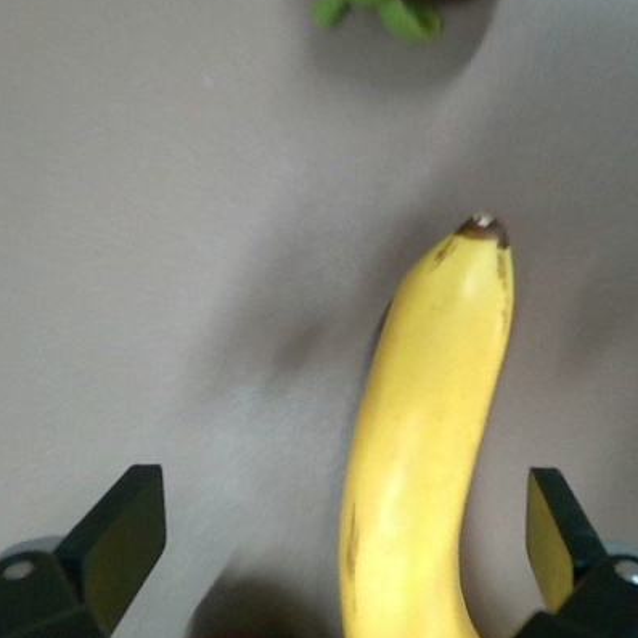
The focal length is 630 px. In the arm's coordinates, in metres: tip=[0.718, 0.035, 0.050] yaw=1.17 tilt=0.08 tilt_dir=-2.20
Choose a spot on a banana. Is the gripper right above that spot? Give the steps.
Banana: at (429, 420)
Going straight down, the gripper lands at: (355, 476)
Error right in the image ≈ 0.022 m
Error up in the image ≈ 0.018 m
Image right, in the arm's axes = (cos(yaw), sin(yaw)) = (cos(1.17), sin(1.17)) = (0.390, 0.921)
Image up, in the arm's axes = (-sin(yaw), cos(yaw)) = (-0.921, 0.390)
Move = error right × image right + error up × image up = 0.022 × (0.390, 0.921) + 0.018 × (-0.921, 0.390) = (-0.008, 0.027) m
New position = tip + move = (0.718, 0.035) + (-0.008, 0.027) = (0.710, 0.062) m
Length of the move = √((-0.008)² + 0.027²) = 0.028 m
Lined up (within 0.02 m)? 0.028 ≥ 0.02, so no
